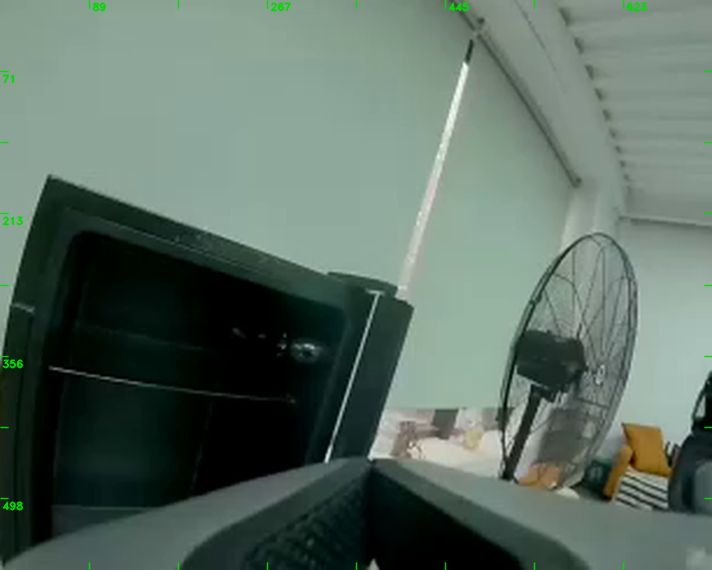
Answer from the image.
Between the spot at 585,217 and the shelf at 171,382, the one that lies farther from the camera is the spot at 585,217.
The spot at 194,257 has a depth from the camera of 291 mm.
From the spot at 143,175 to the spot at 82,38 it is 360 mm.
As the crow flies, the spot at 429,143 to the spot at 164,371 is 1213 mm.
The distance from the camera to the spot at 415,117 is 1248 mm.
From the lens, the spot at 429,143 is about 1314 mm away.
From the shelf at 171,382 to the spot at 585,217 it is 2730 mm.
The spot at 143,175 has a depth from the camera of 732 mm.
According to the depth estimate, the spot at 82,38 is 578 mm from the camera.
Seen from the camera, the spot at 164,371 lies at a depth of 539 mm.
